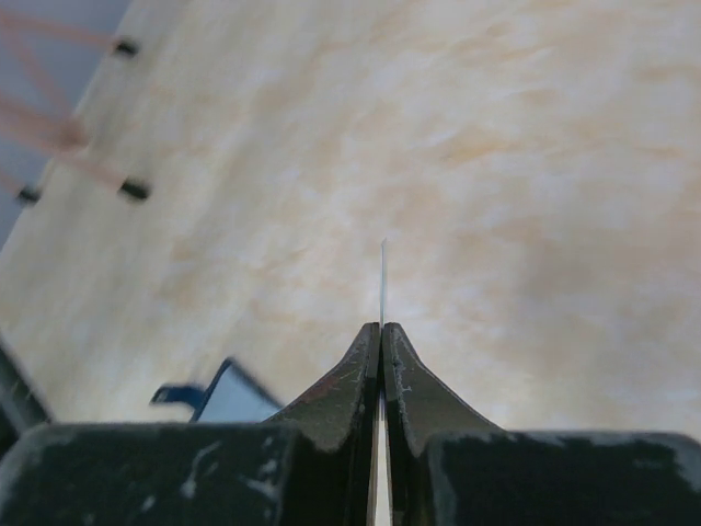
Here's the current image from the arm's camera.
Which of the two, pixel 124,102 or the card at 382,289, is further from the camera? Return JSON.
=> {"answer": "pixel 124,102"}
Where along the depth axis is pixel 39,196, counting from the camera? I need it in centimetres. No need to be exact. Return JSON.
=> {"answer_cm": 67}
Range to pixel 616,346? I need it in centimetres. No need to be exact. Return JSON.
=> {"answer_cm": 28}
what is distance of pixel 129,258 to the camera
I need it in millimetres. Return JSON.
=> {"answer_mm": 544}
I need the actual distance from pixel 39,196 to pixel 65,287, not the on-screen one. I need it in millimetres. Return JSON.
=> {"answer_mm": 159}
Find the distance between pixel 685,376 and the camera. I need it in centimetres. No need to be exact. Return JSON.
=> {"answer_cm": 26}
